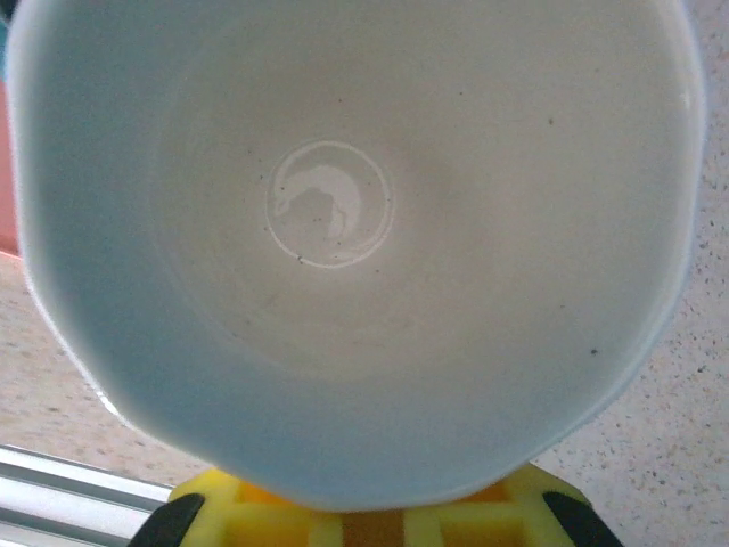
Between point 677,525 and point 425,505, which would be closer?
point 425,505

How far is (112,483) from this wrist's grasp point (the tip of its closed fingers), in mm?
277

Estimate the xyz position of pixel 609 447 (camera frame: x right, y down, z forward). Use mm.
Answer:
(157, 109, 284)

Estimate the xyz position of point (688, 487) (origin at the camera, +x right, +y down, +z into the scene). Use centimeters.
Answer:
(20.7, 13.4, 28.3)

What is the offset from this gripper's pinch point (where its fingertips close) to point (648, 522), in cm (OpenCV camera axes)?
(18.0, 12.2, 19.0)

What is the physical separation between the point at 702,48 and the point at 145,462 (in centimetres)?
44.9

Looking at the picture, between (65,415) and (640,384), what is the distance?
14.77 inches

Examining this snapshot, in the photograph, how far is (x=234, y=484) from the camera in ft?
0.211

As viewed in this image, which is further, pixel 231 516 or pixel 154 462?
pixel 154 462

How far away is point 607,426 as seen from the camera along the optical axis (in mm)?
284

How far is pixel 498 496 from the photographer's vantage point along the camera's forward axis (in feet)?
0.202

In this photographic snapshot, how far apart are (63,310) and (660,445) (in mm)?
339

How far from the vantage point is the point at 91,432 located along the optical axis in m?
0.290

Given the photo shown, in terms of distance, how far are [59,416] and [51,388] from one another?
0.019 meters

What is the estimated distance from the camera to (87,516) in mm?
290

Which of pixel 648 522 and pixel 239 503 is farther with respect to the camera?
pixel 648 522

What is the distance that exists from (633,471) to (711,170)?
199mm

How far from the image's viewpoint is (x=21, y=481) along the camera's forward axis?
0.291 metres

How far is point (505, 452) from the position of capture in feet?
0.201

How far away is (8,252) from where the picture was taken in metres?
0.289

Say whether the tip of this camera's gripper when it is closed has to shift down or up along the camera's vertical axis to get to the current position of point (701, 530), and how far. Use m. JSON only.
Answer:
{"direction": "down", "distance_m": 0.127}

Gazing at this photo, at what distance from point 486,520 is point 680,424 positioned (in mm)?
299

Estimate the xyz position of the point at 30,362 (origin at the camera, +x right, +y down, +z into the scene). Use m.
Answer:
(-0.222, 0.056, 0.291)

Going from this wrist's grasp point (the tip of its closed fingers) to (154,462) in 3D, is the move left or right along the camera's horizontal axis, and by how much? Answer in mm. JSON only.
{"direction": "left", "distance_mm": 140}

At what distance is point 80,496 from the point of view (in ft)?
0.951
